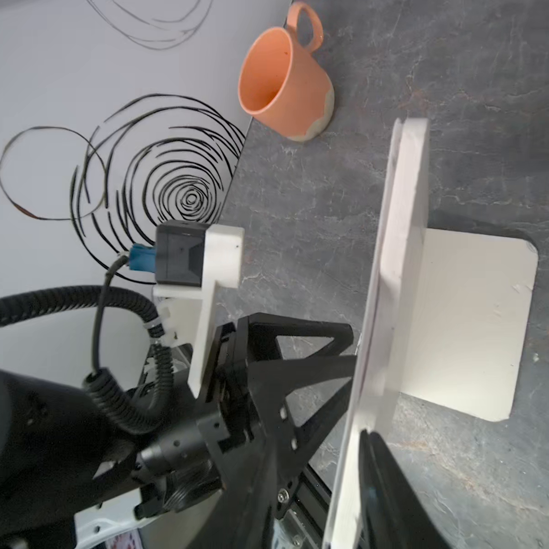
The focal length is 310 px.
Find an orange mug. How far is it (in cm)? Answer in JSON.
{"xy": [284, 88], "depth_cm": 32.6}
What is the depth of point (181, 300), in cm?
17.7
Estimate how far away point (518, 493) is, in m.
0.251
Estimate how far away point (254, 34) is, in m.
0.507
